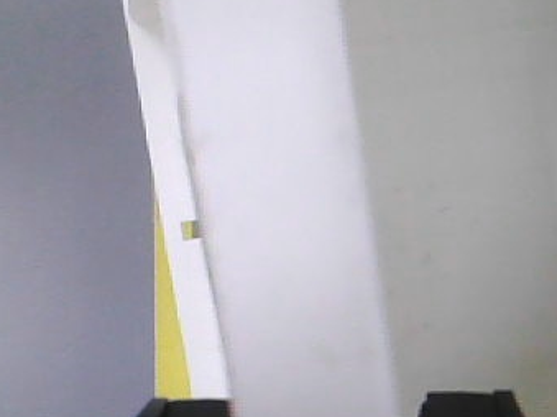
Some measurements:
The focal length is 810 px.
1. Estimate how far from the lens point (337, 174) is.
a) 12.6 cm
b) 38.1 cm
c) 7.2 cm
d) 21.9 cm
c
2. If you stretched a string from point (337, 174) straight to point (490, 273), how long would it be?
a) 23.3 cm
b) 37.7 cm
a
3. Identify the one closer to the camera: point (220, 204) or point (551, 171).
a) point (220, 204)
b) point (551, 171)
a
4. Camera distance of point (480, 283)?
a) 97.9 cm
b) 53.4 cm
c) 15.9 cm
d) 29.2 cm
d
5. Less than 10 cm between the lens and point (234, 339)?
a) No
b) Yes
b
